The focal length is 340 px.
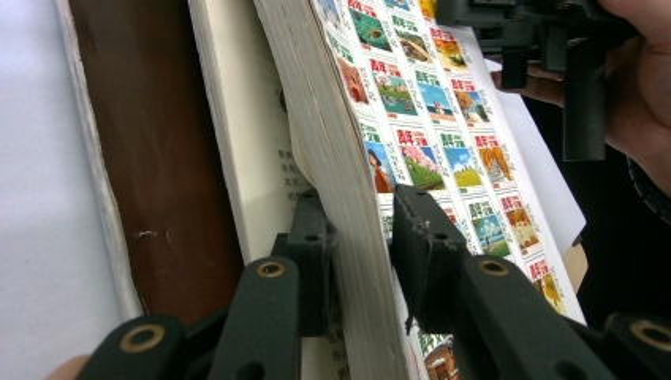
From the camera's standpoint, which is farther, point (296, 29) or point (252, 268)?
point (296, 29)

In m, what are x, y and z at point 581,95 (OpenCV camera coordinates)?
(0.163, -0.063, 0.225)

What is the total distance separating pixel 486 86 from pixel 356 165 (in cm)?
18.7

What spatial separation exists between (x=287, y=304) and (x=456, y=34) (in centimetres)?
22.8

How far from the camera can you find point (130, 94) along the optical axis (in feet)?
0.359

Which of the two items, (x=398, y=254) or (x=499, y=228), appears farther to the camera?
(x=499, y=228)

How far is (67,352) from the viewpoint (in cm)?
8.2

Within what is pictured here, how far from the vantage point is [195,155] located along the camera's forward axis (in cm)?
11.6

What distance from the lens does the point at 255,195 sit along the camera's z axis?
3.77 inches

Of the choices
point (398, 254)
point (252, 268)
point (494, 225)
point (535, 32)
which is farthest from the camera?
point (535, 32)

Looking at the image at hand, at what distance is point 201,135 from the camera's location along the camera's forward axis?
0.380 feet

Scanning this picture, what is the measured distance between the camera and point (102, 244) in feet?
0.309

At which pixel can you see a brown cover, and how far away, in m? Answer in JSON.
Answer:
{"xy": [154, 143], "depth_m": 0.109}

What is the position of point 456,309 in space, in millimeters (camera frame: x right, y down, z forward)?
(26, 26, 74)

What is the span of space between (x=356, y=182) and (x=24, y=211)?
0.277ft

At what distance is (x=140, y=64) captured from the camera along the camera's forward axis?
0.115 m

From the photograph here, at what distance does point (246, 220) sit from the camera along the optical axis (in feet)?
0.306

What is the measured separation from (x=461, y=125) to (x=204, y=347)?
0.185 metres
